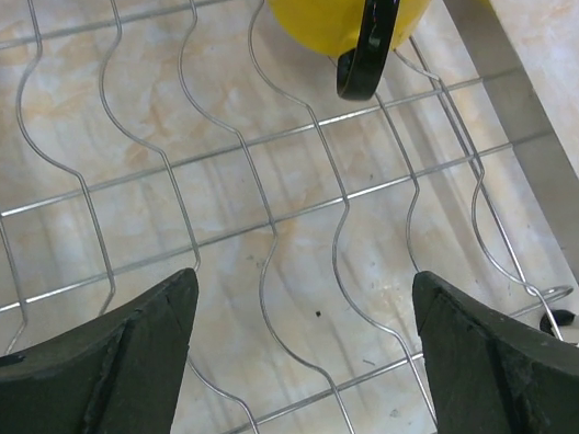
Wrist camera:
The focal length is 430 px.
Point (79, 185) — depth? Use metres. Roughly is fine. Approximately 0.25 metres.
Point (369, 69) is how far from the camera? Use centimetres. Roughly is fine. Close to 18 centimetres.
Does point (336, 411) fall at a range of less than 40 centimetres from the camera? yep
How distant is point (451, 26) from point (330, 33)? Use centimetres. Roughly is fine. approx 14 centimetres
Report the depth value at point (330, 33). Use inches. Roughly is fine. It's about 8 inches away.
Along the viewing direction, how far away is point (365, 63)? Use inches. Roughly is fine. The depth is 7 inches.
